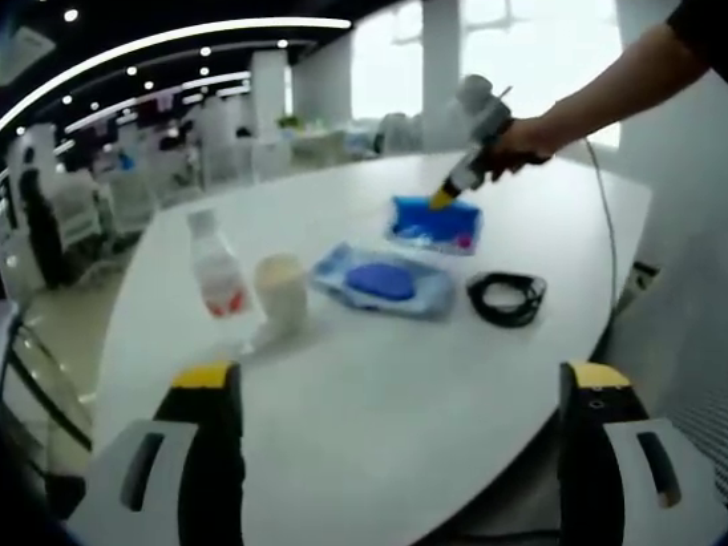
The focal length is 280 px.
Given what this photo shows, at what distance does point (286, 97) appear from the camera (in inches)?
196.51

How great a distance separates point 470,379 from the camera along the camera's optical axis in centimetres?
26.3

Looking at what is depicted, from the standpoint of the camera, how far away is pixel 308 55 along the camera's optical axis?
14.932 feet

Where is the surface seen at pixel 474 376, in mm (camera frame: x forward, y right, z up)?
(265, 113, -111)

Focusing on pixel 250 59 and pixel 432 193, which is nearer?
pixel 432 193

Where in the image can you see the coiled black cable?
(506, 296)

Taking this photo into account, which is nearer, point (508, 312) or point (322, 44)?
point (508, 312)

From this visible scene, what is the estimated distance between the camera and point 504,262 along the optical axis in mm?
448

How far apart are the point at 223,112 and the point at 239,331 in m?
2.578

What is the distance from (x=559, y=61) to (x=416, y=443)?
9.249 feet

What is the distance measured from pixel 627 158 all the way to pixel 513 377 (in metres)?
2.399

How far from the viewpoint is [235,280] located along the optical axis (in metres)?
0.272

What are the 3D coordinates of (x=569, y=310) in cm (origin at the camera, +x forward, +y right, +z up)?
(32.1, 28.8, -6.0)

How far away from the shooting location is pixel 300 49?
4.679m

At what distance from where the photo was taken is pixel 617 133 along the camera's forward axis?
1.330m

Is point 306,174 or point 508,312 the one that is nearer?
point 508,312

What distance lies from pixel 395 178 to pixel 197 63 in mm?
5766

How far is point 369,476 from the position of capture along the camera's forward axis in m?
0.188
